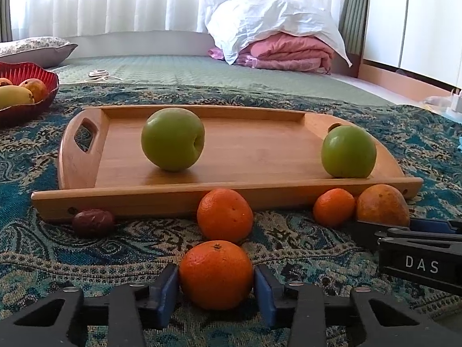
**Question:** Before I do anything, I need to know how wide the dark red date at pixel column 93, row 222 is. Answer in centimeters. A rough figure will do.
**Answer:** 2 centimeters

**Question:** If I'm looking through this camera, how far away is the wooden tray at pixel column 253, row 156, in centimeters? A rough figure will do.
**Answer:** 33 centimeters

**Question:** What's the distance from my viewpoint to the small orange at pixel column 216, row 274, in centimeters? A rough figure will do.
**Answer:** 14 centimeters

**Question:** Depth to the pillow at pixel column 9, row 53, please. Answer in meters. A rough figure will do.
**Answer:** 0.97 meters

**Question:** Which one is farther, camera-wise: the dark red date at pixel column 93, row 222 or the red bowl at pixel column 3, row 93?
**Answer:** the red bowl

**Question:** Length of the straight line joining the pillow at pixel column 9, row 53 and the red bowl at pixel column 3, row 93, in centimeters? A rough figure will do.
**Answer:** 93 centimeters

